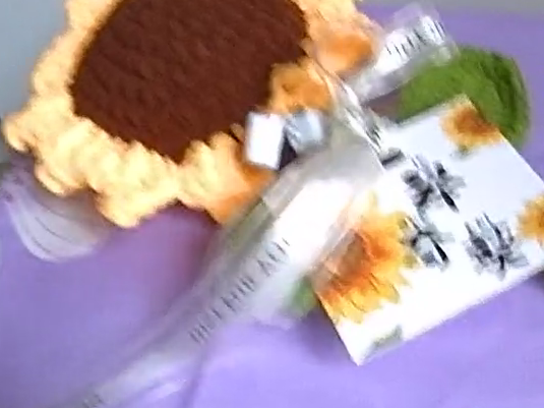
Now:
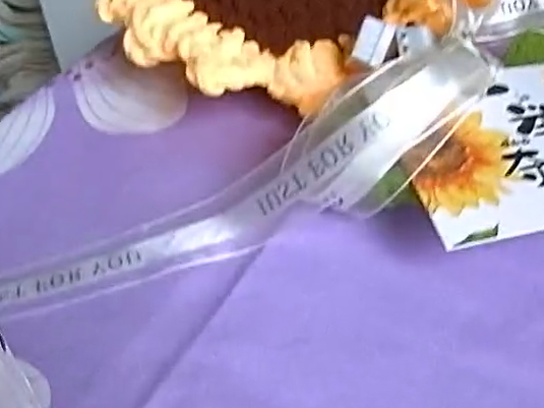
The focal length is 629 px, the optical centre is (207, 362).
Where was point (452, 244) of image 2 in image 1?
[360, 358]
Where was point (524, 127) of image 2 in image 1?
[421, 200]
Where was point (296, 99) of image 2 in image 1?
[206, 205]
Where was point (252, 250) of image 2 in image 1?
[195, 377]
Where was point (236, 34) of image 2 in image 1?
[137, 149]
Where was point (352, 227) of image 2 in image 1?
[278, 336]
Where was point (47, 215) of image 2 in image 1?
[15, 365]
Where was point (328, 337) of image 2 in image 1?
out of view
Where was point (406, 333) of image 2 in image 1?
out of view
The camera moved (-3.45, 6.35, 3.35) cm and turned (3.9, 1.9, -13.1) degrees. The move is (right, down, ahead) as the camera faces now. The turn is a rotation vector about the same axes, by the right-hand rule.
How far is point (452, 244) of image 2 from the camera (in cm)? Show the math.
In image 1: (360, 358)
Lens distortion: too large to triangulate
Depth ≈ 19.2 cm
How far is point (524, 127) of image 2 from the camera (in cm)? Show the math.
In image 1: (421, 200)
Lens distortion: too large to triangulate
Depth ≈ 21.3 cm
